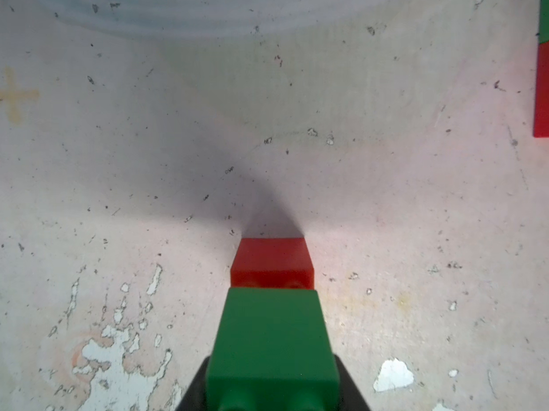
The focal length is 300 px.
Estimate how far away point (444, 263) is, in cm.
14.7
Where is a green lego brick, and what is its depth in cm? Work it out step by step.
Location: (273, 377)
Edges: (209, 362), (335, 362)
Apparent size = 335 - 209 = 126 px
Physical size ≈ 3.0 cm
Depth = focal length × physical size / apparent size = 300 × 3.0 / 126 = 7.1 cm
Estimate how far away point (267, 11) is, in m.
0.13
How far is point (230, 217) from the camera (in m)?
0.15
